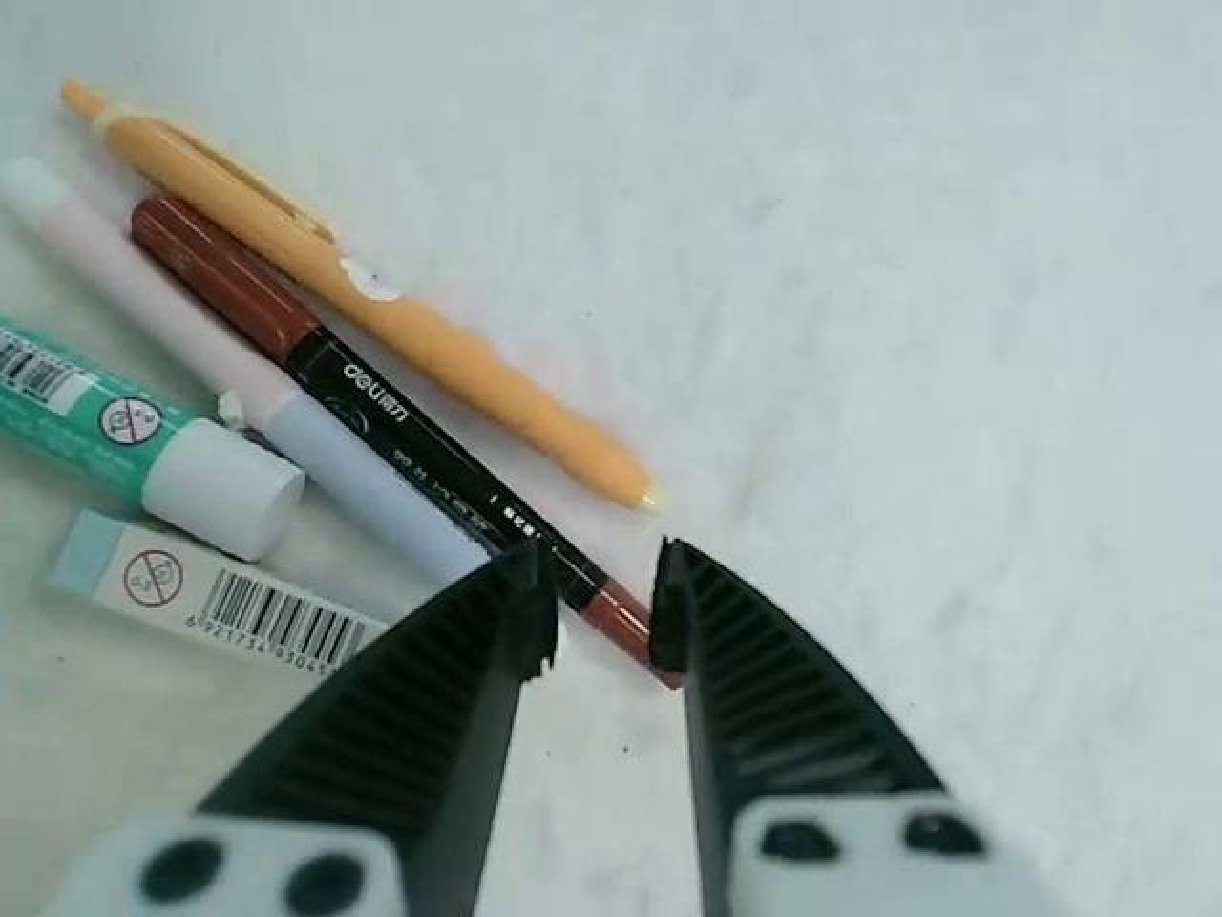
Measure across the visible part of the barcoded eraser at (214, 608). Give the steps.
Actual size ≈ 1.6 cm
Endpoints: (202, 640), (233, 560)
Apparent size = sqrt((233 - 202)^2 + (640 - 560)^2) = 86 px
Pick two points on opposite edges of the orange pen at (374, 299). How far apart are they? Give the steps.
Actual size ≈ 16.1 cm
Endpoints: (68, 81), (657, 501)
Apparent size = sqrt((657 - 68)^2 + (501 - 81)^2) = 723 px
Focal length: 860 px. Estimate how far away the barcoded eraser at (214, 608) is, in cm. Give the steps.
Distance from the camera = focal length * actual size / apparent size = 860 * 1.6 / 86 = 16.0 cm
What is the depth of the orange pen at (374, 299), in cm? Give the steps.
Distance from the camera = focal length * actual size / apparent size = 860 * 16.1 / 723 = 19.2 cm
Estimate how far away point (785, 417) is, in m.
0.203
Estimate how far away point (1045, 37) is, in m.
0.222
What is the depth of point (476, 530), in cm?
18.1
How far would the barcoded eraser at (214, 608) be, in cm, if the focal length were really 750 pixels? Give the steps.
Distance from the camera = focal length * actual size / apparent size = 750 * 1.6 / 86 = 14.0 cm
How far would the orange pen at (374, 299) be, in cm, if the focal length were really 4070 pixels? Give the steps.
Distance from the camera = focal length * actual size / apparent size = 4070 * 16.1 / 723 = 90.6 cm
